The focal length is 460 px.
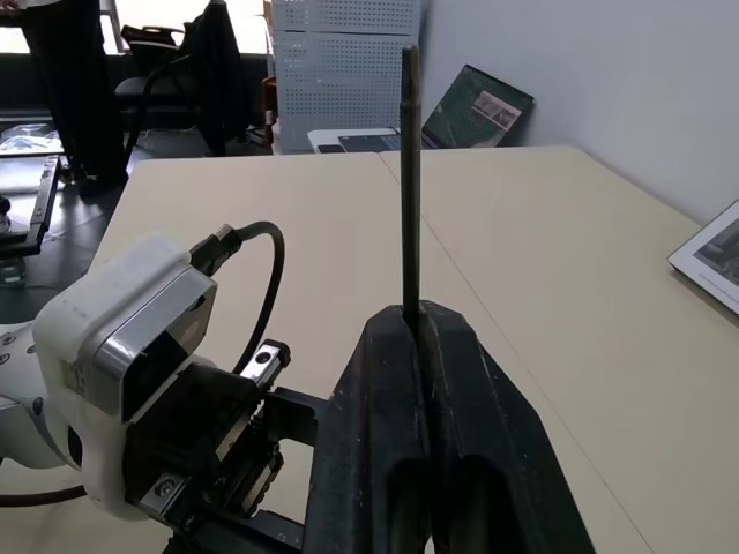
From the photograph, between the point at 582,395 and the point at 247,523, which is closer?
the point at 247,523

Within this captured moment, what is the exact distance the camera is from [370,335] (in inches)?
3.17

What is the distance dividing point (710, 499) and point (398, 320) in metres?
0.37

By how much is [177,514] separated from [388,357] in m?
0.12

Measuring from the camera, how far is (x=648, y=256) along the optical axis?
60.0 cm

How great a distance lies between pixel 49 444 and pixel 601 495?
0.34m

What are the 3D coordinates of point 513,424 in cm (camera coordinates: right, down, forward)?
(2.1, 2.2, 6.4)

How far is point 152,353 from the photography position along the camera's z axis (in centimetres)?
13.5

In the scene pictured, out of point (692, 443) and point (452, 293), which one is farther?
point (452, 293)

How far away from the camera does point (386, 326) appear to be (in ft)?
0.27

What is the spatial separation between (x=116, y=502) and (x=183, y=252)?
0.10 metres

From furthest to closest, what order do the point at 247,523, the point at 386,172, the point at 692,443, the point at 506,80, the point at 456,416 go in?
1. the point at 506,80
2. the point at 386,172
3. the point at 692,443
4. the point at 247,523
5. the point at 456,416

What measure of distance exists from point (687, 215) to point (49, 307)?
84.2cm

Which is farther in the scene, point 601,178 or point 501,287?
point 601,178

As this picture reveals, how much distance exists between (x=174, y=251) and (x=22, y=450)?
0.14 meters

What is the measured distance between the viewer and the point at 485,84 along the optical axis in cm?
122.8

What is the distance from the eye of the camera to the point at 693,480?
0.34 metres

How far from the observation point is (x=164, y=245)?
0.15m

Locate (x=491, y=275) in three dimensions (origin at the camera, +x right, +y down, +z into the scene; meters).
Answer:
(0.150, 0.005, 0.538)

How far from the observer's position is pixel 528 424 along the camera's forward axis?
0.212ft

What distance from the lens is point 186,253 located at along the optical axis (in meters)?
0.15

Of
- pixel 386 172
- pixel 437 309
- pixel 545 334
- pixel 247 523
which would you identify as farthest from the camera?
pixel 386 172

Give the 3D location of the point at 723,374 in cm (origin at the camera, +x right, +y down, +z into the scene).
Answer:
(34.1, 9.9, 43.0)
